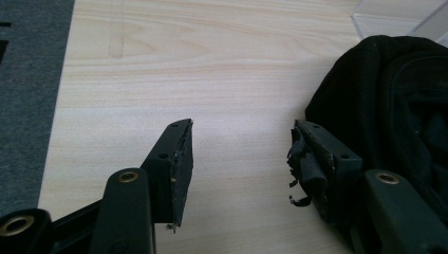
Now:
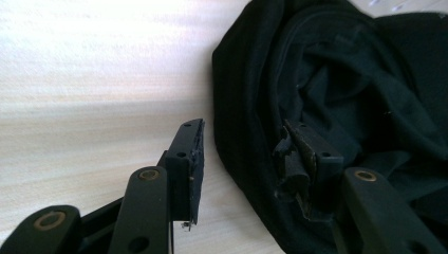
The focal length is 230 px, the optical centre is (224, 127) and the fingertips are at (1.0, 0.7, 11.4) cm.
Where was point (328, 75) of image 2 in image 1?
[444, 122]
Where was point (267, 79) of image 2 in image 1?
[382, 123]
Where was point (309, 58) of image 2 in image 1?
[414, 108]
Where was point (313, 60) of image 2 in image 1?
[419, 110]
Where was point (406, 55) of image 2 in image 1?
out of view
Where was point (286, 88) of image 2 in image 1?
[403, 136]
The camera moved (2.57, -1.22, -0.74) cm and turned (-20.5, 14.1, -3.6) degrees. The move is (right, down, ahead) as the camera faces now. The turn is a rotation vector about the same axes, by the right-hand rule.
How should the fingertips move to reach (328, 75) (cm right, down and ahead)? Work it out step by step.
Match in image 1: (444, 122)
Lens distortion: small
Corrected for the turn = (444, 122) rotated by (20.5, -14.1, 3.6) degrees = (366, 55)
Shift in x = 366 − 328 = 38 px
Pixels from centre = 366 − 224 = 142 px
Depth = (focal length × move right − pixels from centre × move ahead) / shift = (230 × 2.57 − 142 × (-0.74)) / 38 = (591.1 − (-105.08)) / 38 = 696.18 / 38 = 18.3 cm
Right of the camera = (x − centre x) × depth / focal length = (328 − 224) × 18.3 / 230 = 8.3 cm
Down from the camera = (y − centre y) × depth / focal length = (75 − 127) × 18.3 / 230 = -4.1 cm
Offset = (right, down, depth) − fingertips = (8.3, -4.1, 18.3) − (1.0, 0.7, 11.4) = (7.3, -4.8, 6.9) cm
Between the fingers? no
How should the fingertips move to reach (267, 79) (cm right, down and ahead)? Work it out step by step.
Match in image 1: (382, 123)
Lens distortion: small
Corrected for the turn = (382, 123) rotated by (20.5, -14.1, 3.6) degrees = (318, 50)
Shift in x = 318 − 267 = 51 px
Pixels from centre = 318 − 224 = 94 px
Depth = (focal length × move right − pixels from centre × move ahead) / shift = (230 × 2.57 − 94 × (-0.74)) / 51 = (591.1 − (-69.56)) / 51 = 660.66 / 51 = 13.0 cm
Right of the camera = (x − centre x) × depth / focal length = (267 − 224) × 13.0 / 230 = 2.4 cm
Down from the camera = (y − centre y) × depth / focal length = (79 − 127) × 13.0 / 230 = -2.7 cm
Offset = (right, down, depth) − fingertips = (2.4, -2.7, 13.0) − (1.0, 0.7, 11.4) = (1.4, -3.4, 1.6) cm
Between the fingers? no
